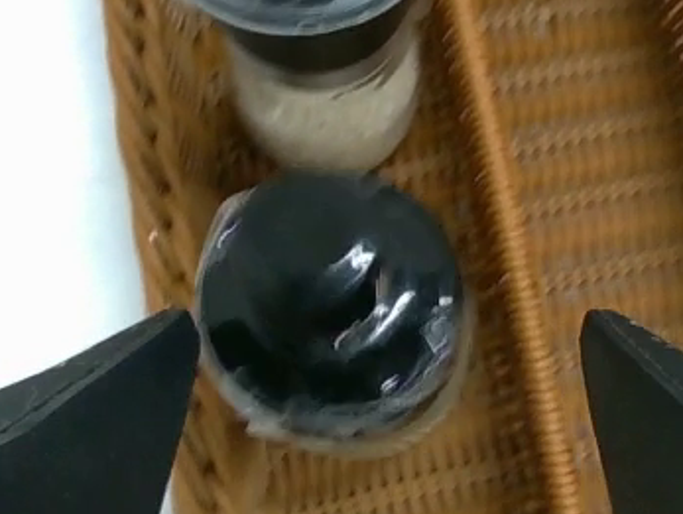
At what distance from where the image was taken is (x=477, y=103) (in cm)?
22.4

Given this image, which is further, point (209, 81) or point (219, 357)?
point (209, 81)

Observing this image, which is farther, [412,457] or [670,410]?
[412,457]

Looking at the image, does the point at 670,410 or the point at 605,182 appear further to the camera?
the point at 605,182

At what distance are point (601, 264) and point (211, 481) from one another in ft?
0.488

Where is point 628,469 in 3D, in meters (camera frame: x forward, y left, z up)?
(0.117, -0.045, -0.033)

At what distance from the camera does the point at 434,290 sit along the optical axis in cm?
15.1

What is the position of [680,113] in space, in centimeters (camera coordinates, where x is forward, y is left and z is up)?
(27.0, -12.4, 5.3)

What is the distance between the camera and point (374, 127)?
238 millimetres

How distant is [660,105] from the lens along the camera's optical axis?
0.888 ft

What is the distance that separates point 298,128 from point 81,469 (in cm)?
14.2

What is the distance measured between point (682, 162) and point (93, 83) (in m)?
0.220

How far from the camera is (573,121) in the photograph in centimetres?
27.3

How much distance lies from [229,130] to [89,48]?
6.9cm

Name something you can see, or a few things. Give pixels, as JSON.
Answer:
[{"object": "black-lidded shaker", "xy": [331, 312]}]

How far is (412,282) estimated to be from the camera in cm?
14.7

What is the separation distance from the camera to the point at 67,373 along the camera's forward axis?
0.110 m

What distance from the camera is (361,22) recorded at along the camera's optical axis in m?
0.151
